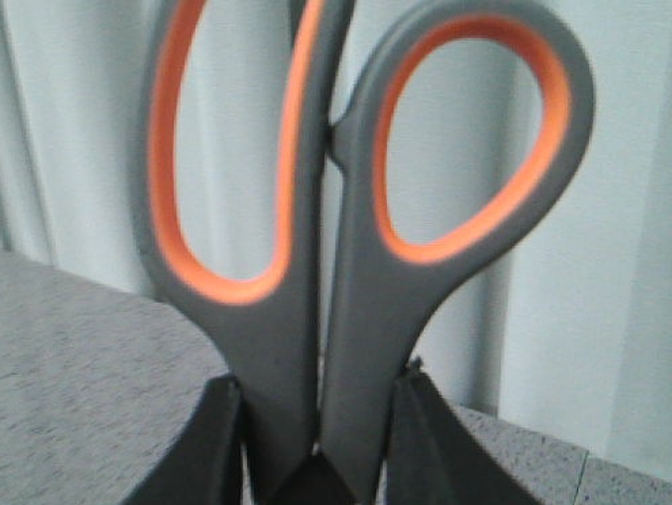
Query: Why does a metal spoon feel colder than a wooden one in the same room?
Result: Metal conducts heat away from your hand faster than wood does.
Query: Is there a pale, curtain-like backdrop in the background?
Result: Yes, there is
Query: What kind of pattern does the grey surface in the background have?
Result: Speckled, like granite
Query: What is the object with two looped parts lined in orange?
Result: A pair of scissors
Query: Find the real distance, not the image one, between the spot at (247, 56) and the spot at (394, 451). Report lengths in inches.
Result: 15.0
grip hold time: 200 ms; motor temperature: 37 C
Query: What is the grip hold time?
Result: 200 ms
